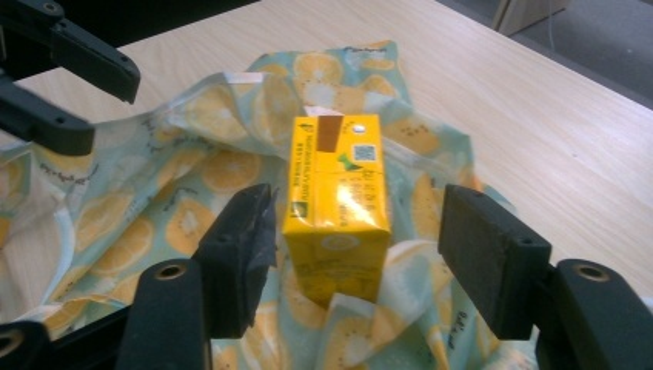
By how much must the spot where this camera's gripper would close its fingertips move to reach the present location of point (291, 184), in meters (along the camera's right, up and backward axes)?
(-0.022, 0.007, -0.023)

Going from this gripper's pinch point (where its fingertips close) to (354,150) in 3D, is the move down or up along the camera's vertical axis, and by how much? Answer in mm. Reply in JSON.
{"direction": "up", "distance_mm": 21}

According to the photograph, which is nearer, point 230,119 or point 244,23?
point 230,119

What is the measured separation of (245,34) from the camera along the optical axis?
40.8 centimetres

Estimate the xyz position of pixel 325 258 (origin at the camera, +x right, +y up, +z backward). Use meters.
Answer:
(0.000, -0.030, -0.138)

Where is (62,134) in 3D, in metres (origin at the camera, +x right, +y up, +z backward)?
(-0.117, 0.022, -0.147)

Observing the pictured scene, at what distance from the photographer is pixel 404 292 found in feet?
0.461

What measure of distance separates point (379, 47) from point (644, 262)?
11.21 inches

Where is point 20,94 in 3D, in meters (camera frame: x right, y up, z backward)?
(-0.128, 0.038, -0.140)

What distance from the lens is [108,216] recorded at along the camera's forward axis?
0.798ft

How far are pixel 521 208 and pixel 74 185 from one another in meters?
0.348

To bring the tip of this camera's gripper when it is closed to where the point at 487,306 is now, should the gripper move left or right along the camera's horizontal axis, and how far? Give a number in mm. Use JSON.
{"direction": "right", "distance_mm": 29}

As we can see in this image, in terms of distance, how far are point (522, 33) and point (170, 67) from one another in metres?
1.722

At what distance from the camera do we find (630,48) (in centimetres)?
149.4

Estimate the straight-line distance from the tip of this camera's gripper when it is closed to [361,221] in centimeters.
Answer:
1.5

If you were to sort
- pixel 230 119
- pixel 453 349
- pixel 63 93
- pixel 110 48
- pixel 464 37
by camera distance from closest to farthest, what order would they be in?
1. pixel 453 349
2. pixel 110 48
3. pixel 230 119
4. pixel 63 93
5. pixel 464 37

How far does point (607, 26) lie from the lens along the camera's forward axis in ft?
5.222

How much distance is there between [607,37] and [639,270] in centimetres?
186.0

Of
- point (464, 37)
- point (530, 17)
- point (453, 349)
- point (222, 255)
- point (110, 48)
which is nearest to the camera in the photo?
point (222, 255)

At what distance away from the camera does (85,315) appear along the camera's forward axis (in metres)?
0.192

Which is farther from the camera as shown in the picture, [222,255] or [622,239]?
[622,239]

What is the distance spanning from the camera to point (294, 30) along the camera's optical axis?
0.413 m

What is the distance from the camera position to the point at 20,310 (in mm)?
217

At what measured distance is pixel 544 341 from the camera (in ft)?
0.221

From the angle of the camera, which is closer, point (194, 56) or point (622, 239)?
point (622, 239)

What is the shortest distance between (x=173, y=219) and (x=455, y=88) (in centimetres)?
29.6

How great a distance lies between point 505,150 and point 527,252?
262 millimetres
